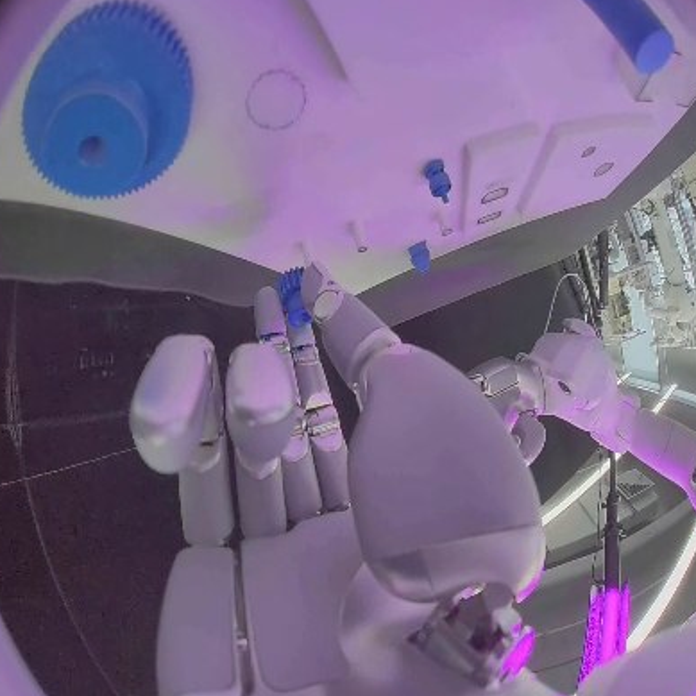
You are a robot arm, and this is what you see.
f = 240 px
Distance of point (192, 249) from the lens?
approx. 0.137 metres
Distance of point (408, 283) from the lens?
approx. 0.366 metres
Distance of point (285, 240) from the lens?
approx. 0.169 metres
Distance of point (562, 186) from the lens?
approx. 0.154 metres
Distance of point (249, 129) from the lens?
approx. 0.082 metres
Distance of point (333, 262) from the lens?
approx. 0.226 metres
